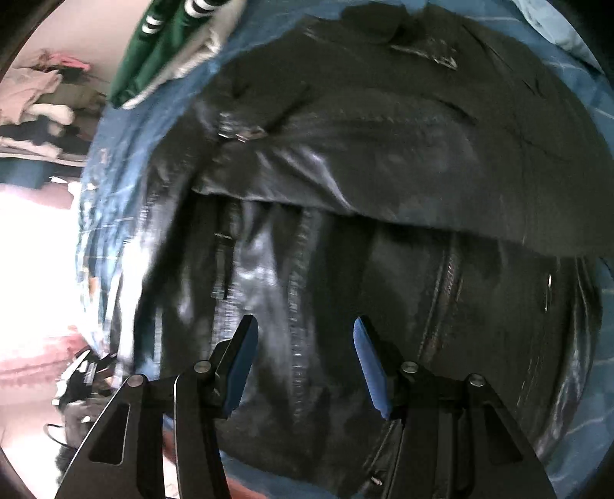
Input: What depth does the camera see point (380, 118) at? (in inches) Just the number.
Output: 6.0
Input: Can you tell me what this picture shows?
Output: A two-fingered gripper is held over a black, leather-looking jacket spread on a blue patterned cloth, with other clothes and fabrics around the edges.
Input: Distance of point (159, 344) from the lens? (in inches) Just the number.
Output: 9.8
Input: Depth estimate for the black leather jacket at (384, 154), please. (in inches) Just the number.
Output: 5.9
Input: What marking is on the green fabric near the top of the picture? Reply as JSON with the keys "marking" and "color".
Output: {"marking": "stripes", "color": "white"}
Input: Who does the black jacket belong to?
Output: The photo can't tell us who owns it.
